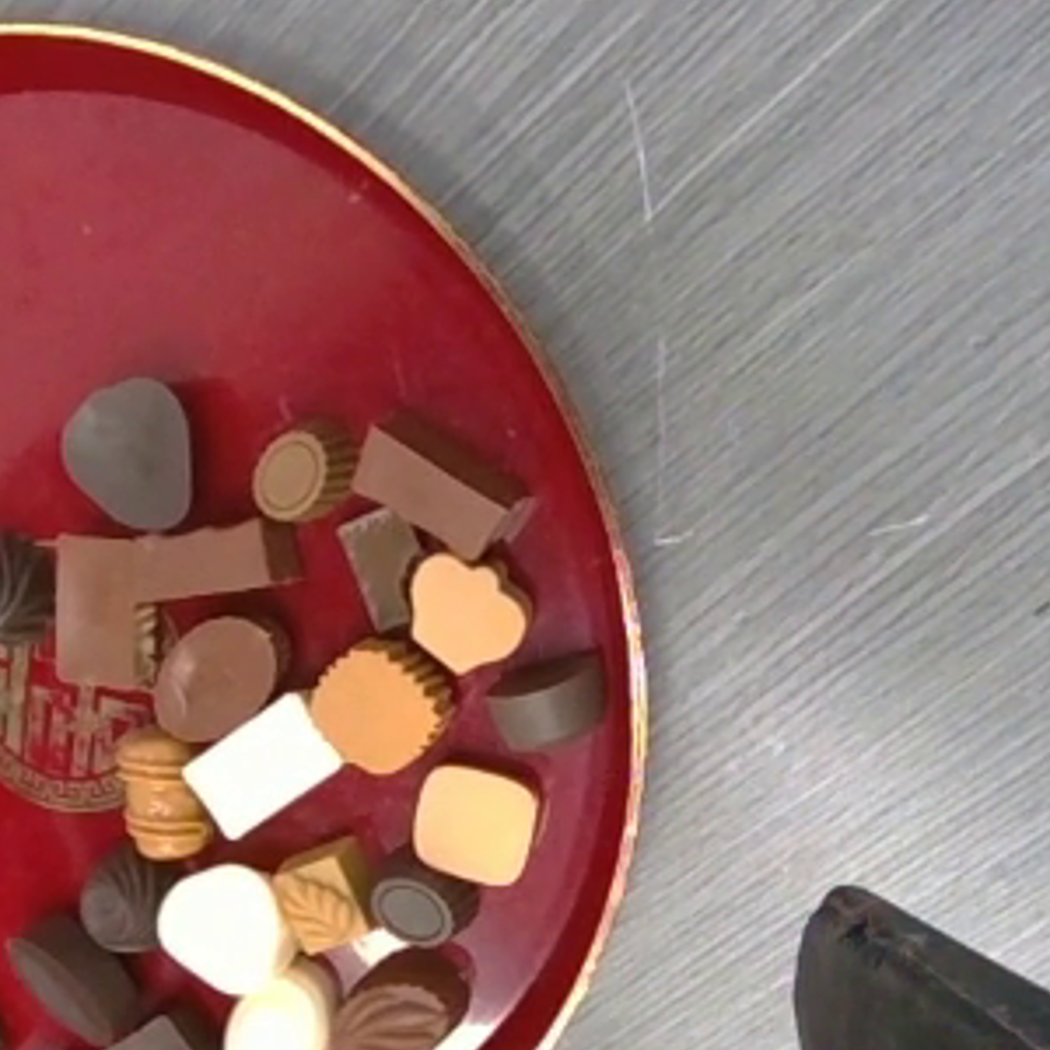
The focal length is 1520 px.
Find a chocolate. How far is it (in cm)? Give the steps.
Location: (127, 435)
Opposite edges: (127, 383), (127, 526)
Size in the image = 526 − 383 = 143 px
Physical size ≈ 3.2 cm
Distance = focal length × physical size / size in the image = 1520 × 3.2 / 143 = 34.0 cm
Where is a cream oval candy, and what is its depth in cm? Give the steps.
Location: (229, 939)
Opposite edges: (198, 872), (246, 992)
Size in the image = √((246 − 198)² + (992 − 872)²) = 129 px
Physical size ≈ 3.1 cm
Distance = focal length × physical size / size in the image = 1520 × 3.1 / 129 = 36.5 cm
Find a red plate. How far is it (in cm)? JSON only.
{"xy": [1, 222], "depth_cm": 36.2}
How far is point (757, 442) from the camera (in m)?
0.324
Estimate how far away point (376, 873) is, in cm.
36.4
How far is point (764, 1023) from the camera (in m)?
0.354
